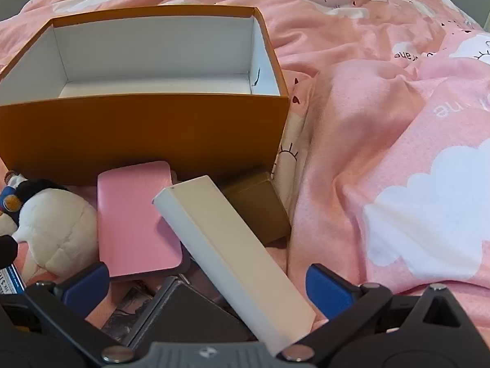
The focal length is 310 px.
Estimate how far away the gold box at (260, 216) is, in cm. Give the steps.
Real size: about 7.2 cm
Opposite edges: (241, 172), (272, 243)
Size in pixels = sqrt((272 - 241)^2 + (243 - 172)^2) = 77 px
Depth = focal length * real size / size in pixels = 310 * 7.2 / 77 = 29.0 cm
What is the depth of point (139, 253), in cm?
23.3
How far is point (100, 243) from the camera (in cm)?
24.1
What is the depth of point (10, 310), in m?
0.071
